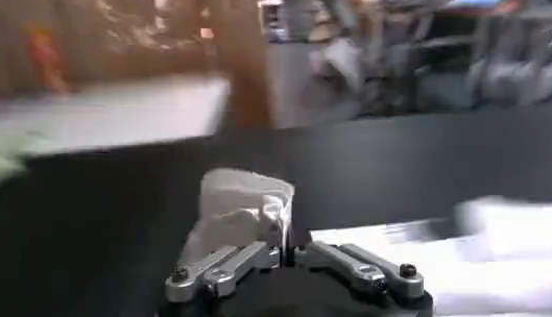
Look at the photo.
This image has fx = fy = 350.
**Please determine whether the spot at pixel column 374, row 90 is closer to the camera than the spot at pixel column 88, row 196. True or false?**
False.

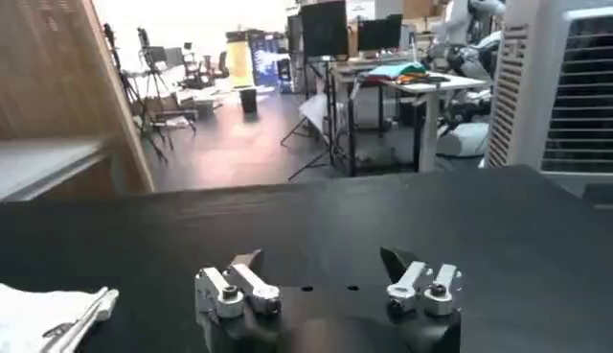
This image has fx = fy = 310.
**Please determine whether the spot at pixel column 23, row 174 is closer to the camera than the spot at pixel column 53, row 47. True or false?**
True.

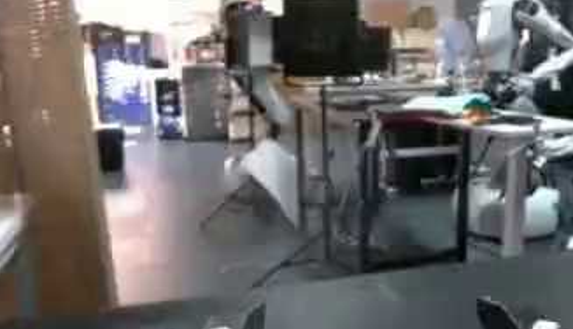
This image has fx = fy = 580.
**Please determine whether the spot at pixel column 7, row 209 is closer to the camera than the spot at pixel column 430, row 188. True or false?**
True.

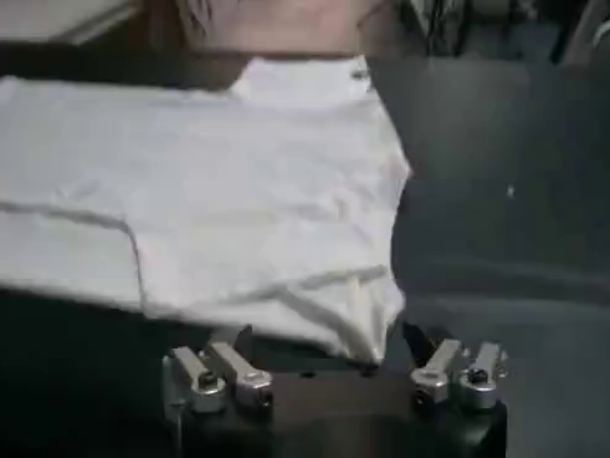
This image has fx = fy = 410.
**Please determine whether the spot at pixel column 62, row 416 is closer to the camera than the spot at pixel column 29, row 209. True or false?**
True.

